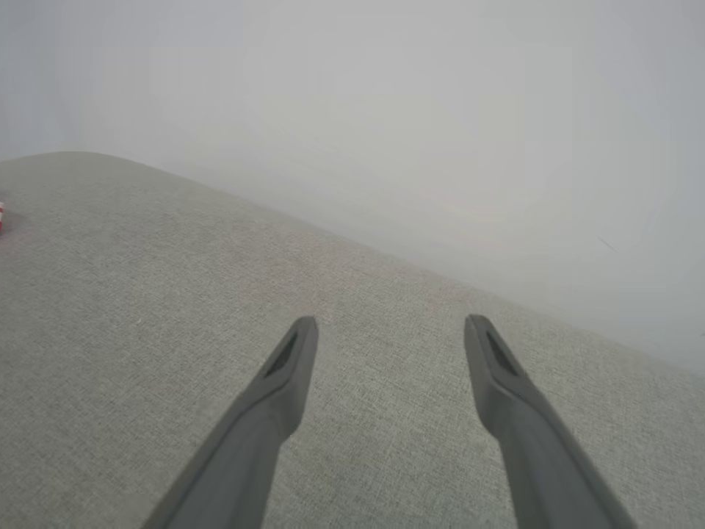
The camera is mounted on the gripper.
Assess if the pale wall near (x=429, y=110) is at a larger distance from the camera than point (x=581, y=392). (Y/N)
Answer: Y
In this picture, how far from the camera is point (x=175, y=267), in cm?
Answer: Maybe 30.9 centimeters.
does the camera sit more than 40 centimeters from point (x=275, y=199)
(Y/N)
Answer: Y
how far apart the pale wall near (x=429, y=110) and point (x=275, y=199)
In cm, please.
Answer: 28.5 centimeters
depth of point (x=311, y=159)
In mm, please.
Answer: 523 millimeters or so.
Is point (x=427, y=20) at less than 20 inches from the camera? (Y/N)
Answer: Y
